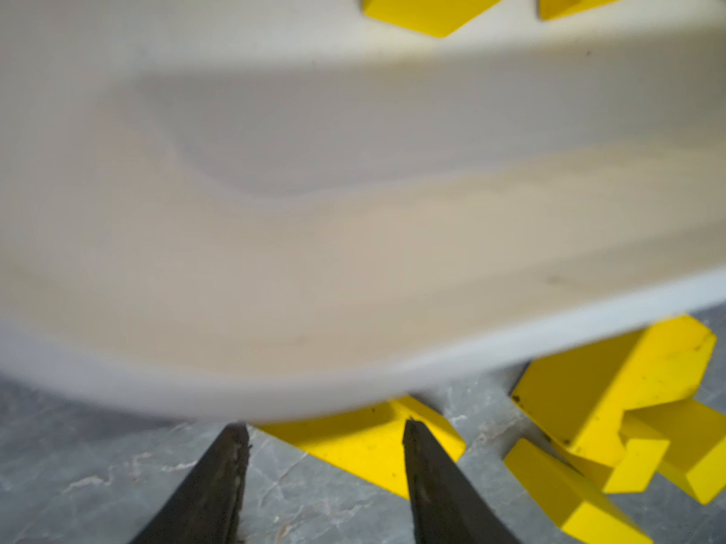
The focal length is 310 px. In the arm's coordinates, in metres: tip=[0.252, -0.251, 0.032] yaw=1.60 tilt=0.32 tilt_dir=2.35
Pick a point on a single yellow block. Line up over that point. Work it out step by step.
Single yellow block: at (354, 447)
Where the gripper would land: (310, 413)
Gap right in the picture: about 0.016 m
Gap up in the picture: about -0.014 m
Picture right, in the arm's axes = (cos(yaw), sin(yaw)) = (cos(1.60), sin(1.60)) = (-0.029, 1.000)
Picture up, in the arm's axes = (-sin(yaw), cos(yaw)) = (-1.000, -0.029)
Move = gap right * picture right + gap up * picture up = 0.016 * (-0.029, 1.000) + (-0.014) * (-1.000, -0.029) = (0.014, 0.016) m
Goal = tip + move = (0.252, -0.251) + (0.014, 0.016) = (0.266, -0.235) m
Length of the move = sqrt(0.014^2 + 0.016^2) = 0.021 m
Lined up before moving (within 0.02 m)? 0.021 >= 0.02, so no
